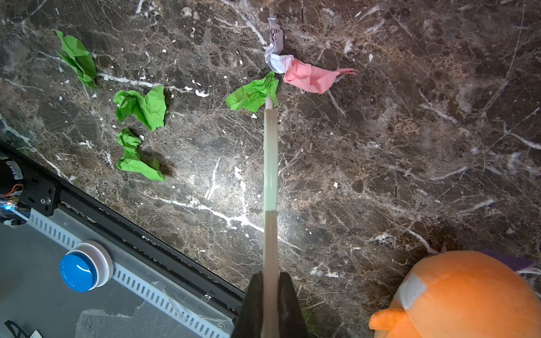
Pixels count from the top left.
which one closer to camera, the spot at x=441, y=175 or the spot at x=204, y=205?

the spot at x=441, y=175

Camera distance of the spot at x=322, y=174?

27.2 cm

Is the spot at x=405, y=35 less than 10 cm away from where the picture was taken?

no

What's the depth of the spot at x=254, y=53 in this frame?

25.9 cm

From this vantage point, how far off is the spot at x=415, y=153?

24.7 cm

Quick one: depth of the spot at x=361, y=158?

25.9 cm

